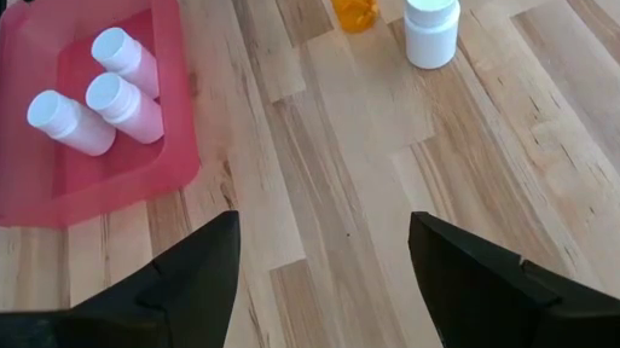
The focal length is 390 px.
Prompt: Someone who gets it right says the white bottle at (x=73, y=126) is on which side of the gripper in the camera view, left or right?
Response: left

Prompt: If this photo were mirrored left to right, would the white bottle at (x=73, y=126) end up on the right half?
Response: yes

